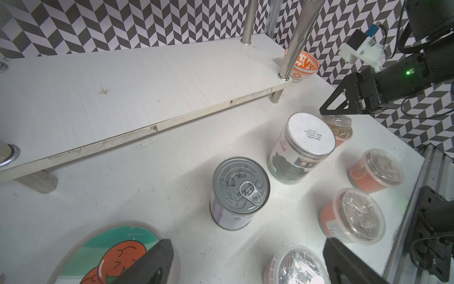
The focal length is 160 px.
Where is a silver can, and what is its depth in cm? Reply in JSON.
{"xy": [239, 194], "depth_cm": 19.2}
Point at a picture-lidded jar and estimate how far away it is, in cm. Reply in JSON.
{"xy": [115, 253], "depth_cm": 13.4}
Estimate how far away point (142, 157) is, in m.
0.27
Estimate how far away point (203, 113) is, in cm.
28.1
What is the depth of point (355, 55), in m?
0.29
